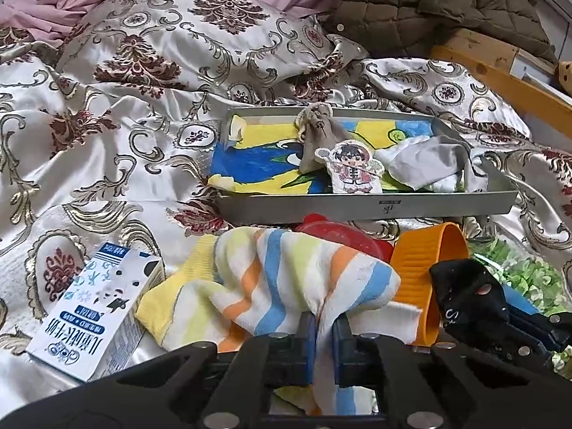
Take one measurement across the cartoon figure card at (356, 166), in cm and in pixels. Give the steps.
True size ~ 6.7 cm
Endpoints: (325, 167), (383, 166)
Apparent size = sqrt((383 - 325)**2 + (167 - 166)**2) = 58 px
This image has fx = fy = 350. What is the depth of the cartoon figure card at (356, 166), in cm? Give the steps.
Distance = focal length * true size / apparent size = 350 * 6.7 / 58 = 40.4 cm
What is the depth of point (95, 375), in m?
0.153
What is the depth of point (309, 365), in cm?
10.1
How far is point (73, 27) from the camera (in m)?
0.547
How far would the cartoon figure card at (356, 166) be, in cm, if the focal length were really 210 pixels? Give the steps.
Distance = focal length * true size / apparent size = 210 * 6.7 / 58 = 24.3 cm
